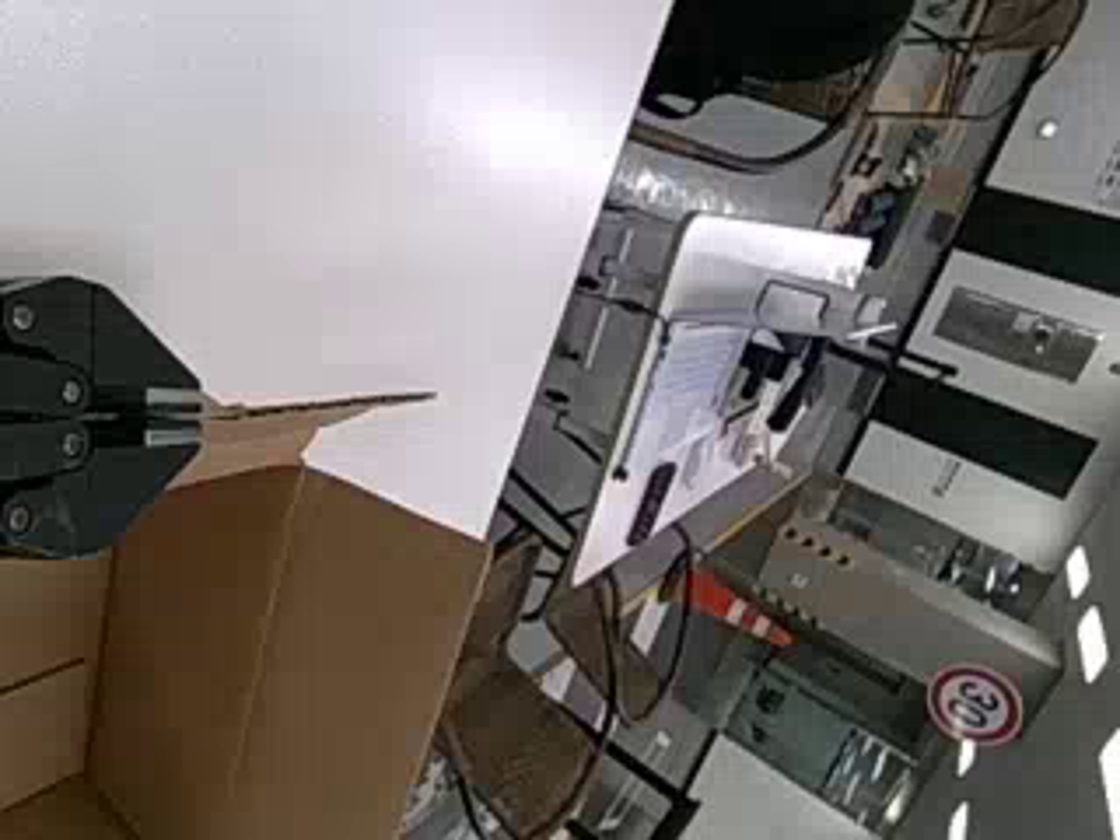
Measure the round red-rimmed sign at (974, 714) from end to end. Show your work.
Physical size ≈ 44.1 cm
Edge pixels: (974, 666), (974, 743)
Apparent size = 743 − 666 = 77 px
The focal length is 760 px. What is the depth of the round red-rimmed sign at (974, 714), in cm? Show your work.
Distance = focal length × physical size ÷ apparent size = 760 × 44.1 ÷ 77 = 435.3 cm
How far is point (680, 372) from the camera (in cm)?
114.4
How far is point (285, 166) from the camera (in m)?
0.324
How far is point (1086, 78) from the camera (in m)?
7.350
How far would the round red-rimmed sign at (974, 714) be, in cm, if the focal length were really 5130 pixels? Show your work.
Distance = focal length × physical size ÷ apparent size = 5130 × 44.1 ÷ 77 = 2938.1 cm
